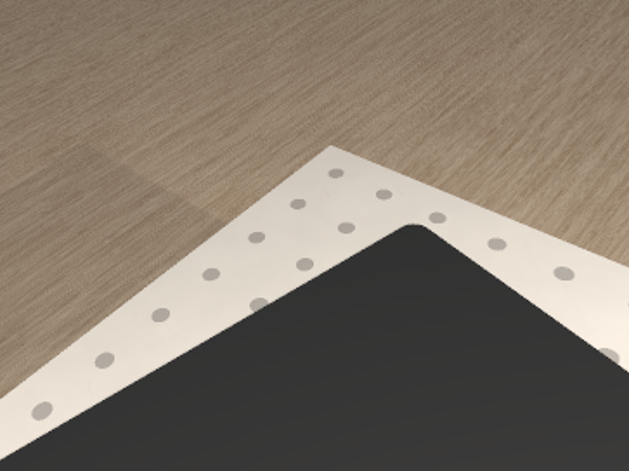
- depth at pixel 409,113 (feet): 8
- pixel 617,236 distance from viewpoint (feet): 6
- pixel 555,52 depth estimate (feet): 9
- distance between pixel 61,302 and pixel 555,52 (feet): 7
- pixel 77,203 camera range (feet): 7
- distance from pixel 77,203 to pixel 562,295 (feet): 6
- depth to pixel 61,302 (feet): 6
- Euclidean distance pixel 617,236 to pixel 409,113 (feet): 3
